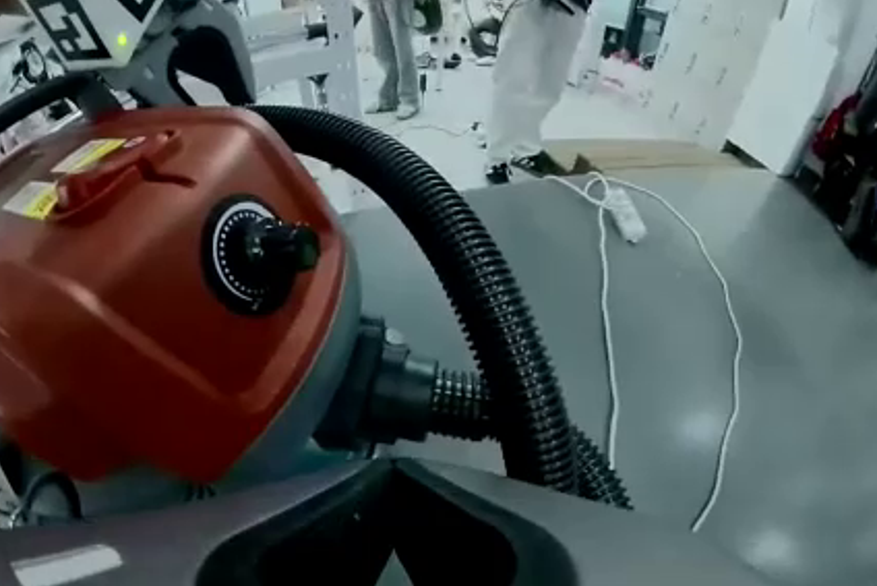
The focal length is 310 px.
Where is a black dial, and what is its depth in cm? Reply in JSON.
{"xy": [249, 251], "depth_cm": 11.3}
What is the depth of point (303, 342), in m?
0.137
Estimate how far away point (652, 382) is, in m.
0.461
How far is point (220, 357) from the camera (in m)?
0.107
